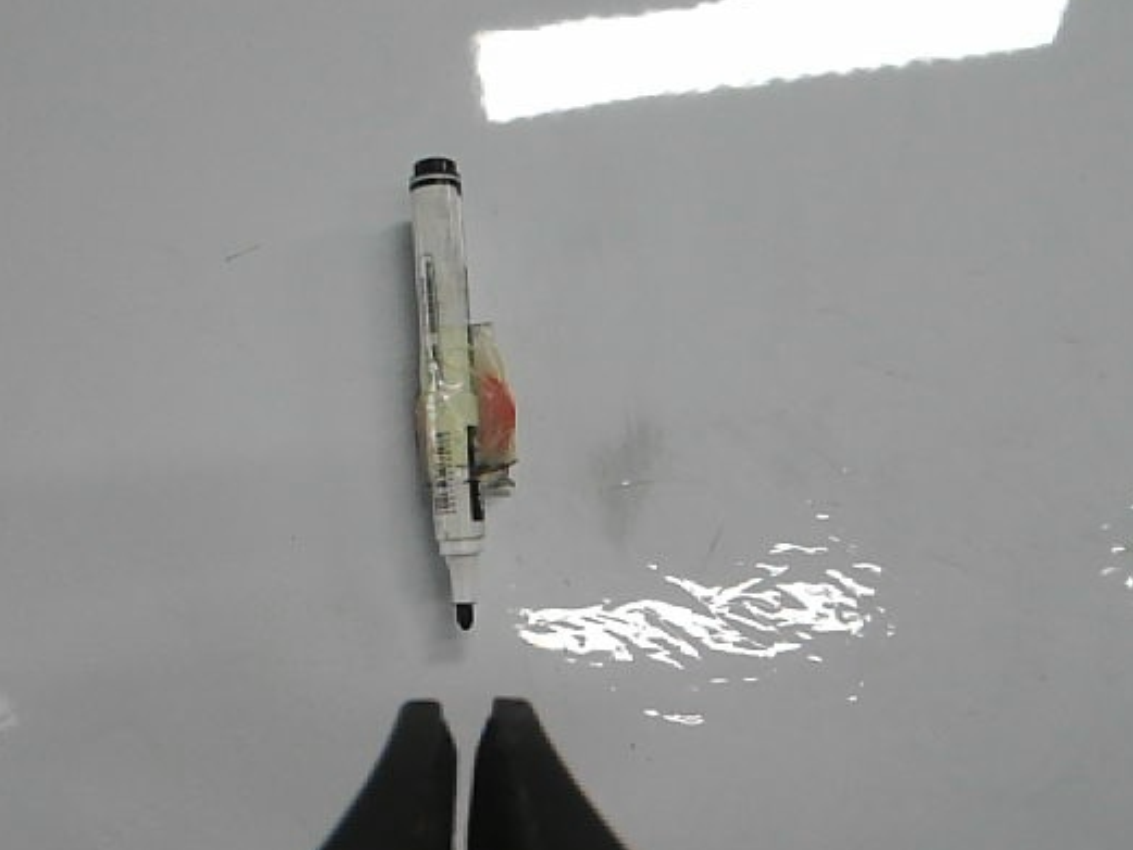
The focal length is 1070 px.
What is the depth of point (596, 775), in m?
0.321
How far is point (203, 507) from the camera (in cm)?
32.9
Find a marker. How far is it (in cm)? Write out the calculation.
Pixel: (436, 190)
Edges: (433, 159), (460, 624)
Size in the image = √((460 - 433)² + (624 - 159)²) = 466 px
Real size ≈ 13.3 cm
Depth = focal length × real size / size in the image = 1070 × 13.3 / 466 = 30.5 cm
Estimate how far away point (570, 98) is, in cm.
33.8
